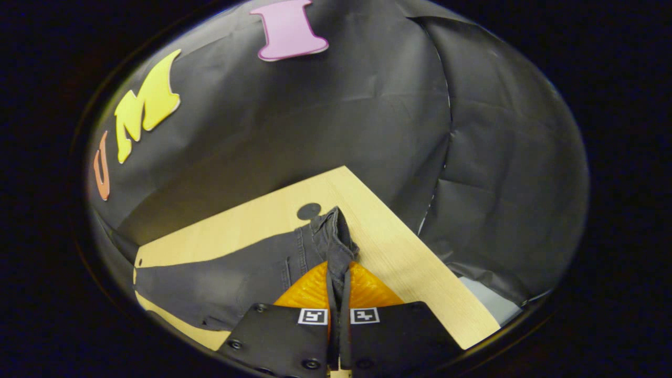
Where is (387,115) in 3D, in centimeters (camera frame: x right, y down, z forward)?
(14.2, -25.1, 41.7)

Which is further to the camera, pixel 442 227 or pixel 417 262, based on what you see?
pixel 442 227

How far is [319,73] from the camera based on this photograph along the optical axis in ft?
0.99

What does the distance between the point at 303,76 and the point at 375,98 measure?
20.0 cm

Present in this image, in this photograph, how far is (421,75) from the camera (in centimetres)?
34.2

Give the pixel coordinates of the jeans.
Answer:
[235, 273]

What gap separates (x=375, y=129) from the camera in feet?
1.45

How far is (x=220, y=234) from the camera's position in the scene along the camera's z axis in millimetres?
354

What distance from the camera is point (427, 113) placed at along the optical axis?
427 millimetres

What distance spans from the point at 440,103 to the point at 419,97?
9.5 centimetres

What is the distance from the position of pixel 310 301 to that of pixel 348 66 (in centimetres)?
48.8

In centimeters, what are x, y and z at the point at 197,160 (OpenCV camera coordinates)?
(-35.2, -9.2, 30.6)

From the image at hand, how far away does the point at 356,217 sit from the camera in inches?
12.54

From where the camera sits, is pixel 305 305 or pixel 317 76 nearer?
pixel 305 305

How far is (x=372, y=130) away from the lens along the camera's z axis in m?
0.44

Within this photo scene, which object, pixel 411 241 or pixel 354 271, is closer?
pixel 354 271

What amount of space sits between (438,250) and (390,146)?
713 mm

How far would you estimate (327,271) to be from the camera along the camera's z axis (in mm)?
119
